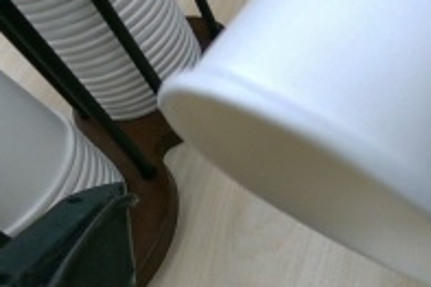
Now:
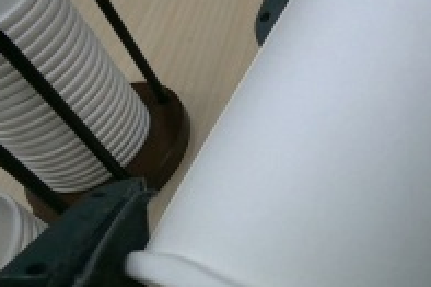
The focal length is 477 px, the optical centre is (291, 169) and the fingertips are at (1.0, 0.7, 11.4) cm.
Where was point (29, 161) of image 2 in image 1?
[85, 83]
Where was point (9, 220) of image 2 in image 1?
[63, 139]
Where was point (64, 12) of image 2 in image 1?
out of view
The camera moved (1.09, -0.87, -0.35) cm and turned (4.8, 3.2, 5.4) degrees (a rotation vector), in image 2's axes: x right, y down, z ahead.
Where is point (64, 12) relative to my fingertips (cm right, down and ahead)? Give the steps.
In image 1: out of view, so can't triangulate
Estimated depth: about 21.8 cm
Right of the camera = (x - centre x) * depth / focal length = (64 - 291) * 21.8 / 477 = -10.4 cm
Down from the camera = (y - centre y) * depth / focal length = (12 - 169) * 21.8 / 477 = -7.2 cm
From the fingertips = (right, down, depth) - fingertips = (-10.4, -7.2, 21.8) - (1.0, 0.7, 11.4) = (-11.4, -7.9, 10.4) cm
Would the fingertips close on that exact spot? no
